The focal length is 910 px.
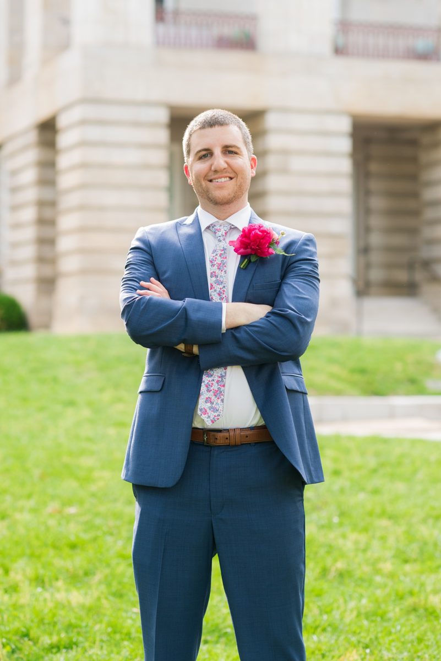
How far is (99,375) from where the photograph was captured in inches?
500

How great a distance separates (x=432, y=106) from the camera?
838 inches

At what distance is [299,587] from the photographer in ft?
11.7

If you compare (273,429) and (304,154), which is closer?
(273,429)

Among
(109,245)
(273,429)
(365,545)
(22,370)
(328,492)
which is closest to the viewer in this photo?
(273,429)

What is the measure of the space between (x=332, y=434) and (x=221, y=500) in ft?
21.8

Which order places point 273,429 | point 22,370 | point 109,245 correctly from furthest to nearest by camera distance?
point 109,245
point 22,370
point 273,429

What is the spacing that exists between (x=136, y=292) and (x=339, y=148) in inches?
696

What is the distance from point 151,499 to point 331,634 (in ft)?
6.44

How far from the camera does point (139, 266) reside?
3770 mm

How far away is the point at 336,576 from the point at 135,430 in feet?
9.11

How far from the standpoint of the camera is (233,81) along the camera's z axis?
65.6ft

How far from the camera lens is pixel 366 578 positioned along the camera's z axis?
19.2 ft

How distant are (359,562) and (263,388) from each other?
294 centimetres

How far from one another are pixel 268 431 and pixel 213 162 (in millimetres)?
1071

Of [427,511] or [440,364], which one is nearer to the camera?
[427,511]

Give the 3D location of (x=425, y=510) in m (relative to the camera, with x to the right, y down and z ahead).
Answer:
(1.63, 1.43, 7.25)

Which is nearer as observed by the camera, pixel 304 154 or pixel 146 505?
pixel 146 505

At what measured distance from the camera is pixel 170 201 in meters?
23.7

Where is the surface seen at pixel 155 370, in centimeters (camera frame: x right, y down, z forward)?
(-26, 16, 364)

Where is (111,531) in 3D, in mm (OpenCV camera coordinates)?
(-789, 1452, 6605)

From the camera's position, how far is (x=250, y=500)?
350 centimetres

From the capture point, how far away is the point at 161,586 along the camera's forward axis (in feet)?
11.5
